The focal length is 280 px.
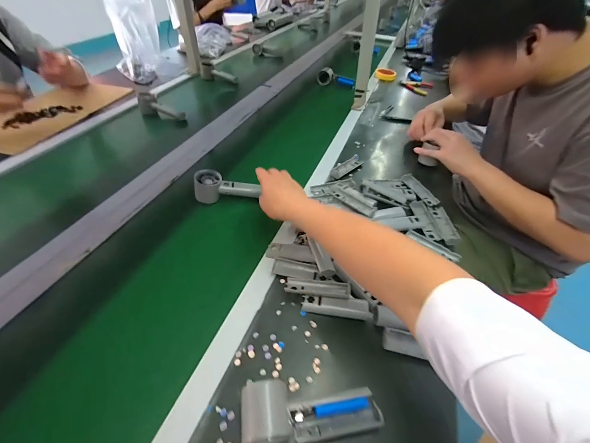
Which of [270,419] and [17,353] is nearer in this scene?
[270,419]

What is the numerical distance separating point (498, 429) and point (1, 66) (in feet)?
5.048

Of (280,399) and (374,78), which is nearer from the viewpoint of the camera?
(280,399)

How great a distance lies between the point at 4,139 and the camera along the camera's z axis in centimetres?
83.7

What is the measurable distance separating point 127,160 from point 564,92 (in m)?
1.282

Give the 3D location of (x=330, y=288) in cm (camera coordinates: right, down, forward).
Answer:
(5.8, 11.1, 46.5)

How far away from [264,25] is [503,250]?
2.129 meters

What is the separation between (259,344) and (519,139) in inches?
31.74

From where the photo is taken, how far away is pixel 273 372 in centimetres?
38.5

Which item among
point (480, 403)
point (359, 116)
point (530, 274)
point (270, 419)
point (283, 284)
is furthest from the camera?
point (359, 116)

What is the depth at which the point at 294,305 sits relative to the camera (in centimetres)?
45.8

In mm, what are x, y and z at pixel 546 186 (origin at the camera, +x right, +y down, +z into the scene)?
(552, -77, 614)

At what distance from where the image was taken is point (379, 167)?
0.803 meters

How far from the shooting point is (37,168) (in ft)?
2.886

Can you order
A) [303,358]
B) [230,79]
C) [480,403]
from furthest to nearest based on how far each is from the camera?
[230,79] → [303,358] → [480,403]

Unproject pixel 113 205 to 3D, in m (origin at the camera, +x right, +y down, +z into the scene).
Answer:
(-0.415, -0.036, 0.640)

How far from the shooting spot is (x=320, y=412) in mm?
332

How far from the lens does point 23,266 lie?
508mm

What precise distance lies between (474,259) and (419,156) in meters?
0.325

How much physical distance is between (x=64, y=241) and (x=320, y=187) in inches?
21.67

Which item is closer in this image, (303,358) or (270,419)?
(270,419)

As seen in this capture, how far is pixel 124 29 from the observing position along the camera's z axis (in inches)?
46.82

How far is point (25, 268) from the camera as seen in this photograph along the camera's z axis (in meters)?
0.507
